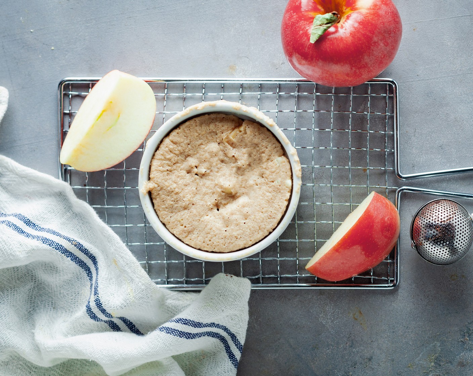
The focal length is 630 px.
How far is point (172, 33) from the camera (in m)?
0.41
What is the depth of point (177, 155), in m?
0.38
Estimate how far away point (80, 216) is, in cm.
40.0
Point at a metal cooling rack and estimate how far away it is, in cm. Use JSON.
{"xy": [326, 163], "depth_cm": 41.3}
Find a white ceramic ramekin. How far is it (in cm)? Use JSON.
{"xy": [240, 114], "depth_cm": 37.9}
